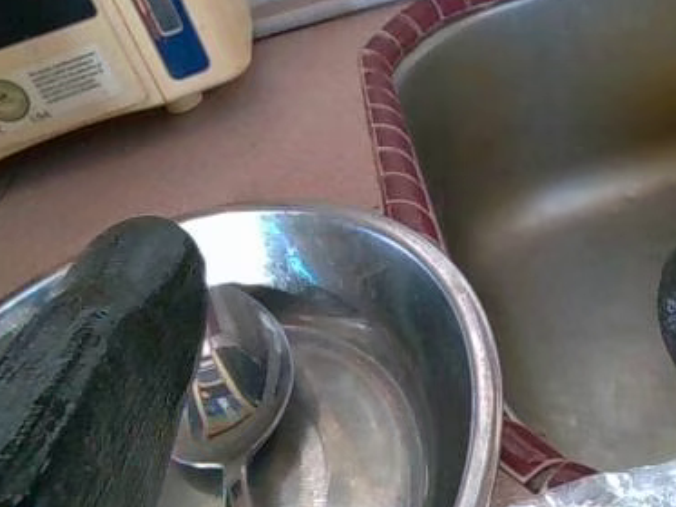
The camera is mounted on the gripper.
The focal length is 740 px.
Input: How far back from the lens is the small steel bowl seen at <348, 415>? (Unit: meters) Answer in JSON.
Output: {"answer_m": 0.194}
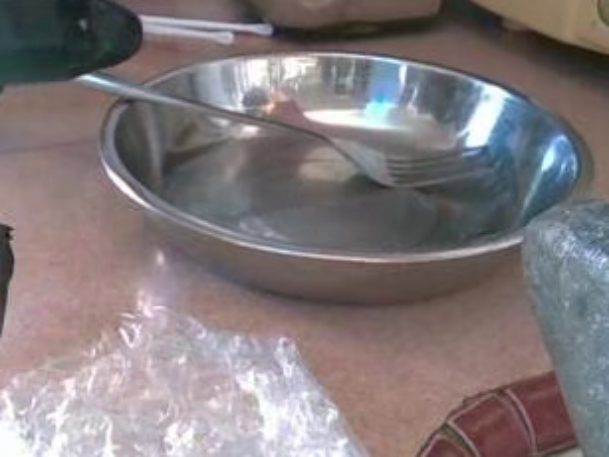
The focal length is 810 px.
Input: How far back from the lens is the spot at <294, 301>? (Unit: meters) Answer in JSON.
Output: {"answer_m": 0.245}
